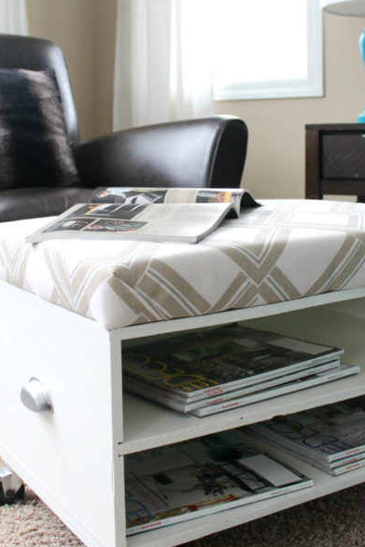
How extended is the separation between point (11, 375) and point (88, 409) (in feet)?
0.88

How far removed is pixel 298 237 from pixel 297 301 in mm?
76

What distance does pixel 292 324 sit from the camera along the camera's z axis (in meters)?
1.19

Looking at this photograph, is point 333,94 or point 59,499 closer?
point 59,499

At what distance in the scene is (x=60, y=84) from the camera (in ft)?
6.94

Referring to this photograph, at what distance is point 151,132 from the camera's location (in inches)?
70.5

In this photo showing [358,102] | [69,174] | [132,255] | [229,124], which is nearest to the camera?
[132,255]

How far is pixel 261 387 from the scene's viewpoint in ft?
2.94

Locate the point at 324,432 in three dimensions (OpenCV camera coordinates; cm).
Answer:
(19, 22, 104)

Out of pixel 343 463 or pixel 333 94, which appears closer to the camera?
pixel 343 463

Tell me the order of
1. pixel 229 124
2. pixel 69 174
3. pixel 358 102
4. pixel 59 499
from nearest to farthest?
1. pixel 59 499
2. pixel 229 124
3. pixel 69 174
4. pixel 358 102

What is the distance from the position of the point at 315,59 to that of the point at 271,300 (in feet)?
6.53

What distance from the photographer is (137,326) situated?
2.51 ft

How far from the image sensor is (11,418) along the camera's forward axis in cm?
107

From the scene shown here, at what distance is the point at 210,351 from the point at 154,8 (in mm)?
2089

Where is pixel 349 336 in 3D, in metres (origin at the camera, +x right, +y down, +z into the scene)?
(0.26, 0.10, 1.15)

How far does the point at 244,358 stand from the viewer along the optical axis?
38.3 inches

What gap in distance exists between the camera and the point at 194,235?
2.84 ft

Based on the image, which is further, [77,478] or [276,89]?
[276,89]

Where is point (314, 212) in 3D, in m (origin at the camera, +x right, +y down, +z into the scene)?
(0.19, -0.09, 1.07)

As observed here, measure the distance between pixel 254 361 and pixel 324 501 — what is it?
0.94ft

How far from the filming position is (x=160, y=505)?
2.87 ft

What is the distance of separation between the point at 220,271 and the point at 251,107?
2122mm
